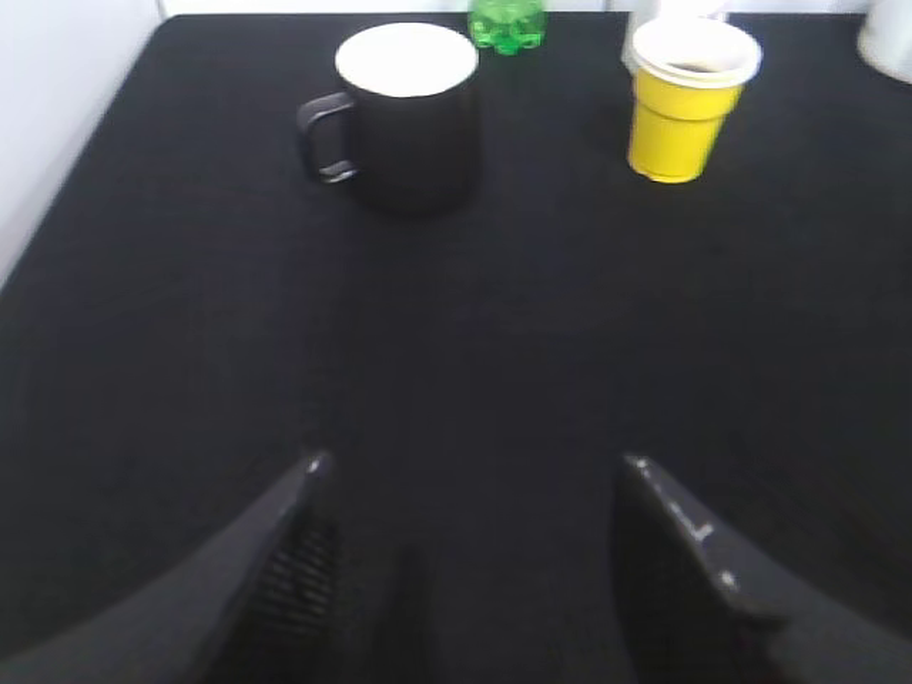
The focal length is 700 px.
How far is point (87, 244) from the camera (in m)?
0.402
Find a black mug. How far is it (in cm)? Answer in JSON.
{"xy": [406, 106], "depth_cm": 37.6}
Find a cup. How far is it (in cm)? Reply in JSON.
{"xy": [698, 63], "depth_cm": 42.1}
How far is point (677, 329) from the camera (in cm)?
36.6
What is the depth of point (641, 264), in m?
0.398
